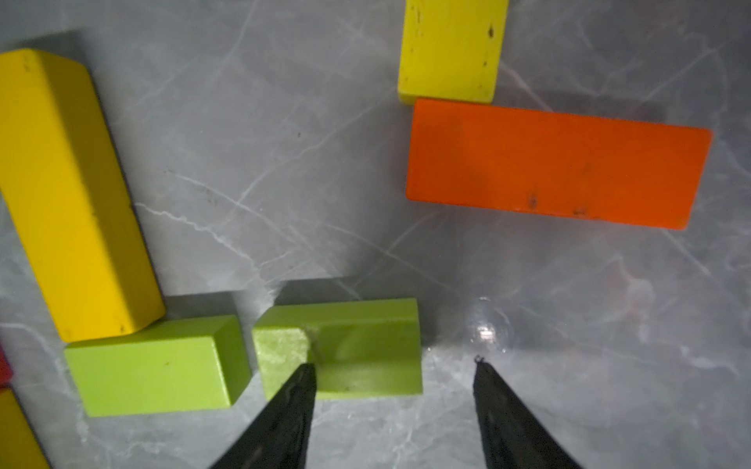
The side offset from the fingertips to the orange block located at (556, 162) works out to 2 in to the right.
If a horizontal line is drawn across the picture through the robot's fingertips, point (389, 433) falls below it.
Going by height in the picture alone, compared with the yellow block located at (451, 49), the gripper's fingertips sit lower.
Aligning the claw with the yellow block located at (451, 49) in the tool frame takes 1 in to the right and 4 in up.
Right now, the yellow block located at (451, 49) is 4 in from the gripper tips.
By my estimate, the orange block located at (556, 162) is 3 in from the camera.
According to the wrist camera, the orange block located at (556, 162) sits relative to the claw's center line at 3 in up.
